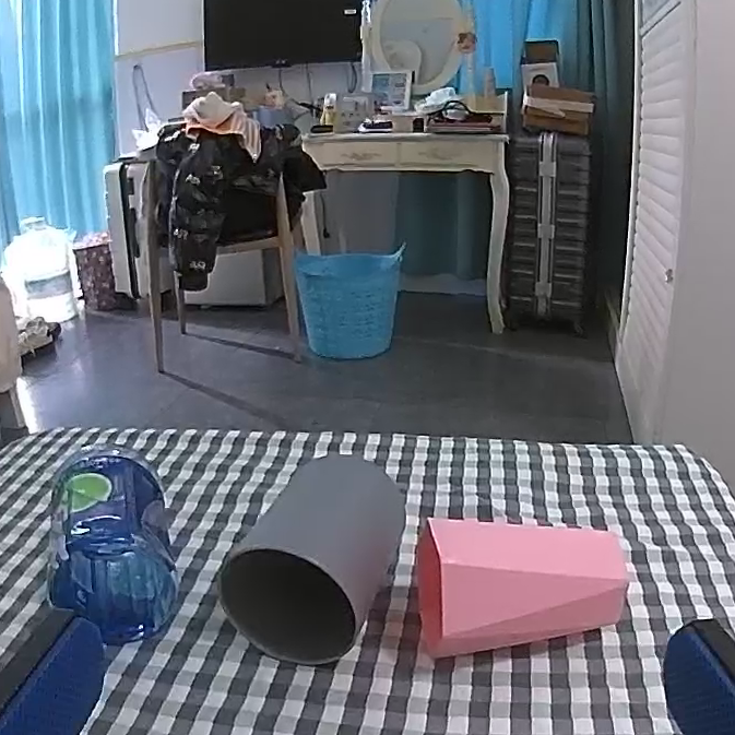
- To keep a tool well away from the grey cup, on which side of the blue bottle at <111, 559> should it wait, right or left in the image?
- left
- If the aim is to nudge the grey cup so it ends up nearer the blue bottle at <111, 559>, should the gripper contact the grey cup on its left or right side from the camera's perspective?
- right
